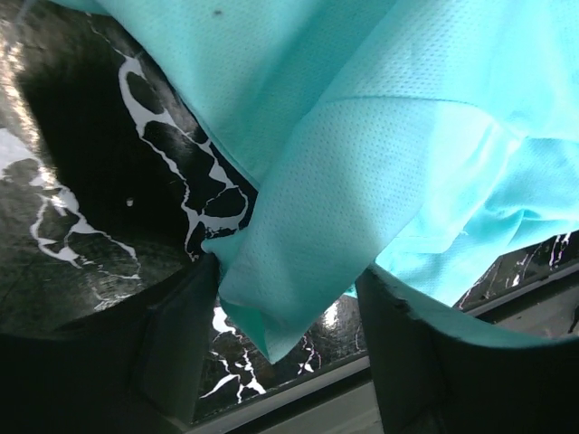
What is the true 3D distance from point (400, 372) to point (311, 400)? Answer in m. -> 0.183 m
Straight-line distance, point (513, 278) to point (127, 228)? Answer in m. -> 0.292 m
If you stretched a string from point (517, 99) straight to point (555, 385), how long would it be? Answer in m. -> 0.128 m
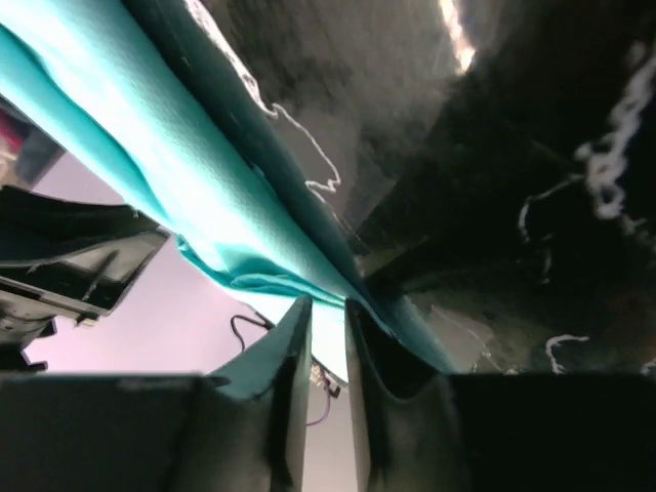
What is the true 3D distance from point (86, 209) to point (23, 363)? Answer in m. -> 0.166 m
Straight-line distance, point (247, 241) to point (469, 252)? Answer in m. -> 0.100 m
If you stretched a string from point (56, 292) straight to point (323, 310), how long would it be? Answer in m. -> 0.226 m
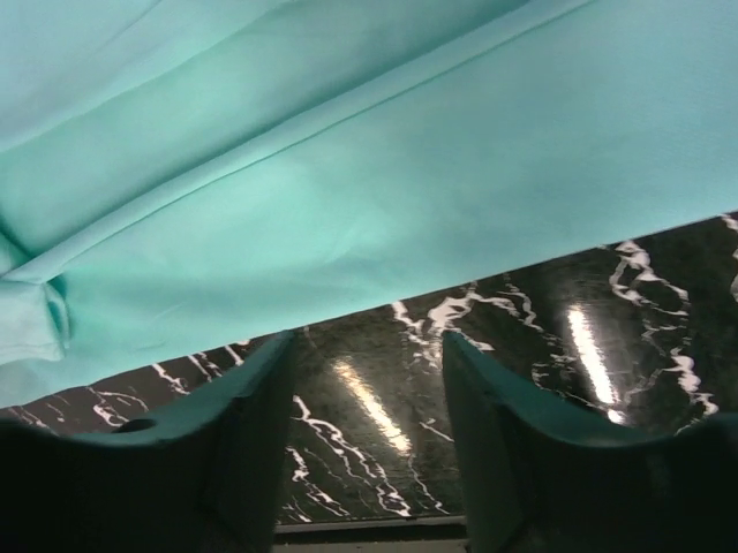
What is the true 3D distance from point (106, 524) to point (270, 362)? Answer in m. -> 0.063 m
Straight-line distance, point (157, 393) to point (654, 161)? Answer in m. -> 0.347 m
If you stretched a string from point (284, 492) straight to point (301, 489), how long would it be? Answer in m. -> 0.022 m
